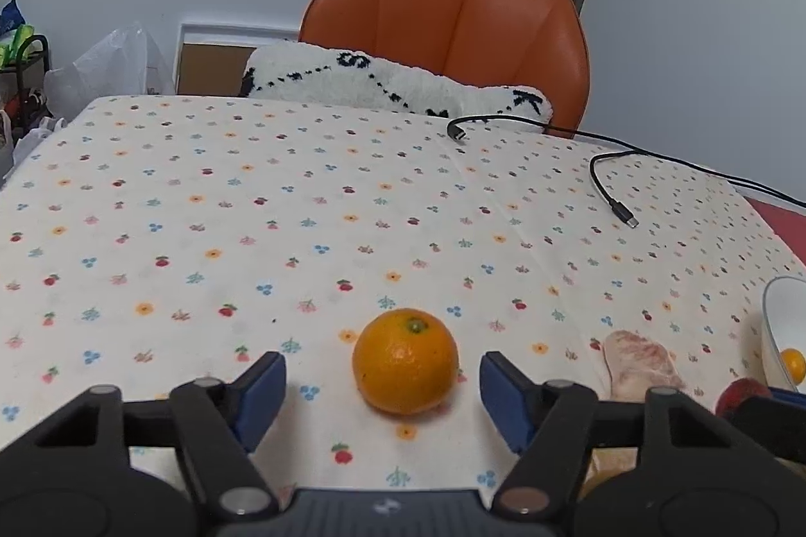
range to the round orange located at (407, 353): 16.0 centimetres
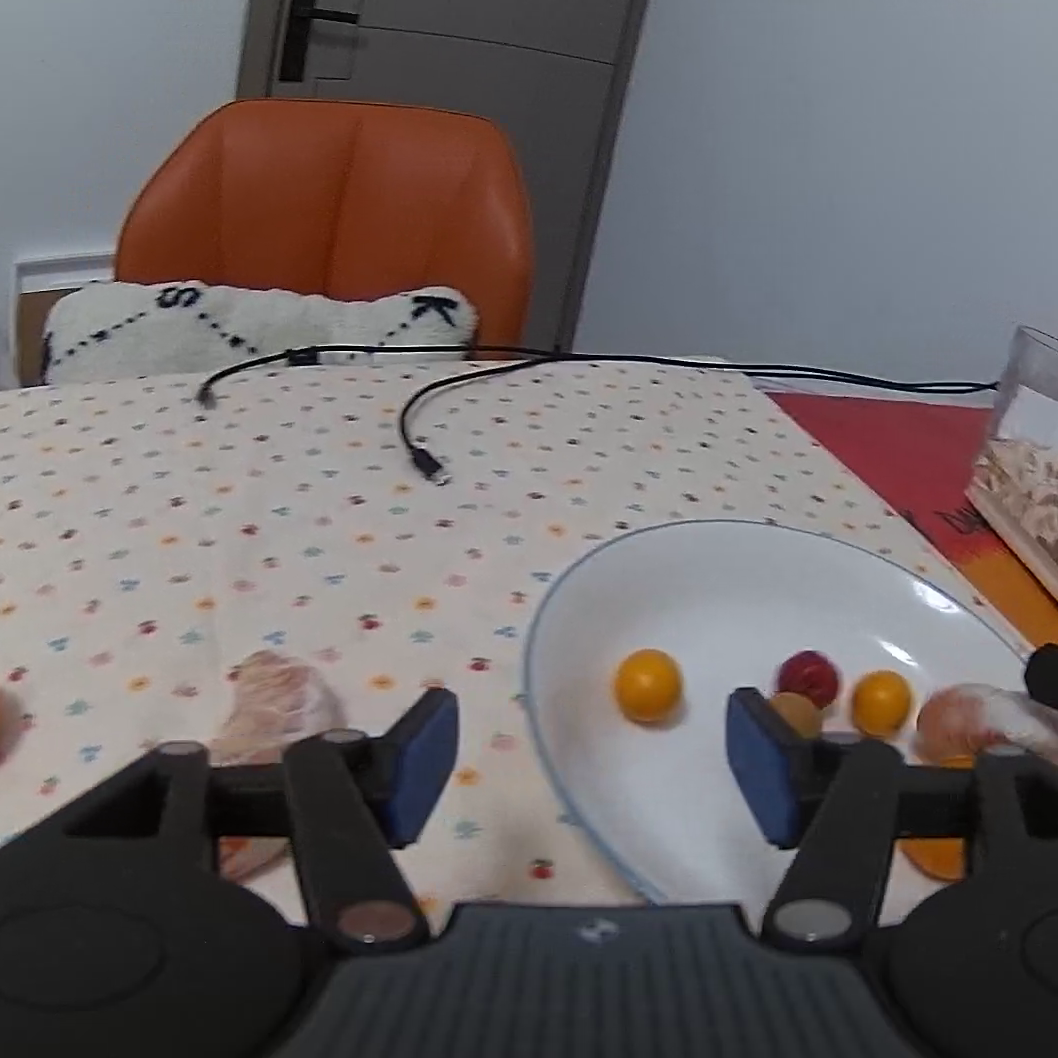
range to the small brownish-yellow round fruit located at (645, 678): 24.4 centimetres
